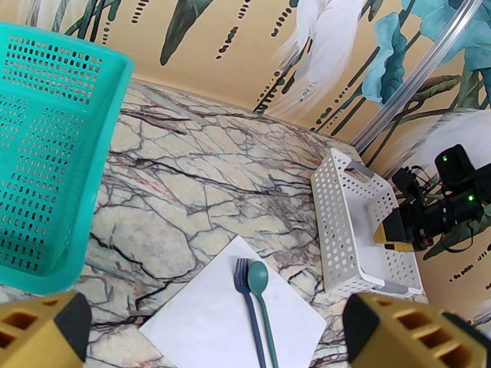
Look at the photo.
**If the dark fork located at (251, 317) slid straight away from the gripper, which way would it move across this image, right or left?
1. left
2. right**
2.

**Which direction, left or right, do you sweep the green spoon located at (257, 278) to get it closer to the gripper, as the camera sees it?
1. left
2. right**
1.

